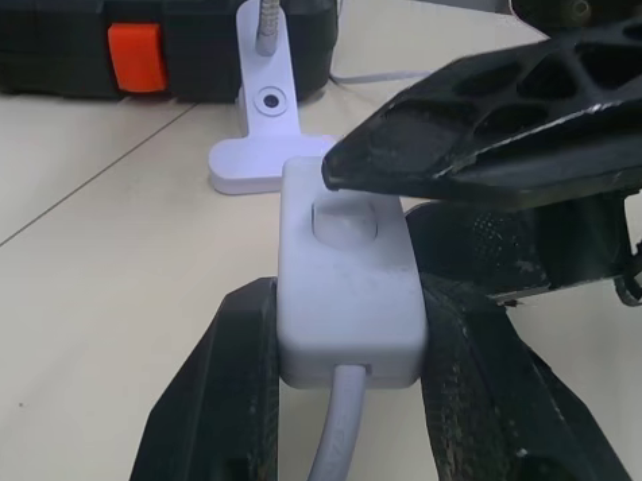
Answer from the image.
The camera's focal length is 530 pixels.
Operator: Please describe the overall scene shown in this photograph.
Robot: A white rectangular box with a raised button and a cable sits between black gripper fingers, with another black part extending over it from the right. Behind it, a white clip-like base with a flexible metal neck rests on a pale surface. A black case with an orange latch is visible in the background.
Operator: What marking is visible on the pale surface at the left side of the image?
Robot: A thin, dark diagonal line.
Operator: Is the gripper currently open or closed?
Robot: The gripper appears to be closed around a white box.
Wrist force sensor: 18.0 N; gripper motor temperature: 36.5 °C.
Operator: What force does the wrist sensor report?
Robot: 18.0 N.
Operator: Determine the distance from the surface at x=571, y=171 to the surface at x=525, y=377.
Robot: ~29 mm.
